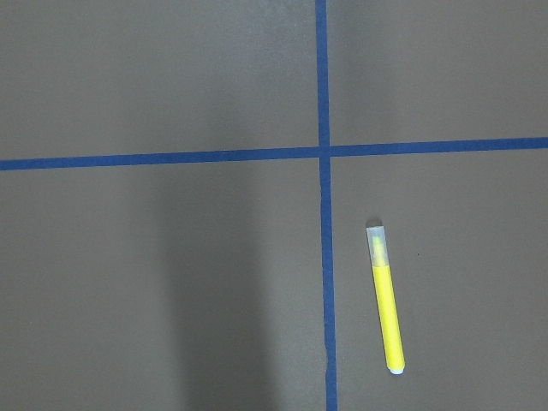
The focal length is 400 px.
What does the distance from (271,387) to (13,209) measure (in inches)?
12.05

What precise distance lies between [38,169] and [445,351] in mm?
426

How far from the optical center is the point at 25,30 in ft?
1.262

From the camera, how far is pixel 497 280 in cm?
36.1

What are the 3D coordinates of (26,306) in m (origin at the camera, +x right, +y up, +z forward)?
(-0.245, -0.102, 0.389)

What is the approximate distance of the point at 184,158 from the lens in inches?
14.84

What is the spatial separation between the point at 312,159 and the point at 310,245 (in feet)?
0.263

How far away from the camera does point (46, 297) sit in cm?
38.7

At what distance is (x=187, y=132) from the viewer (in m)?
0.376

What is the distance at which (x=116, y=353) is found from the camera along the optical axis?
15.11 inches

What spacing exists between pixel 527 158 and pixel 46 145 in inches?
17.83

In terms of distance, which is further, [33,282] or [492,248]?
[33,282]

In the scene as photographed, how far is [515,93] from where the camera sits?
0.357 meters

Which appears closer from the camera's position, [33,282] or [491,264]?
[491,264]

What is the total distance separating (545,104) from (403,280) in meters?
0.204

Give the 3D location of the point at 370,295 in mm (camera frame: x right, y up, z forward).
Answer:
(90, -86, 368)

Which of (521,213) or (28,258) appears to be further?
(28,258)

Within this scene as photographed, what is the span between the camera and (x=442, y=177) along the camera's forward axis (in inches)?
14.27

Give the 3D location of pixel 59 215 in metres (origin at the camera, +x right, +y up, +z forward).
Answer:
(-0.210, -0.011, 0.385)

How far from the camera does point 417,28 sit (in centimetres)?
36.2

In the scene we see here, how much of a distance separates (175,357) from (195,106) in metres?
0.241
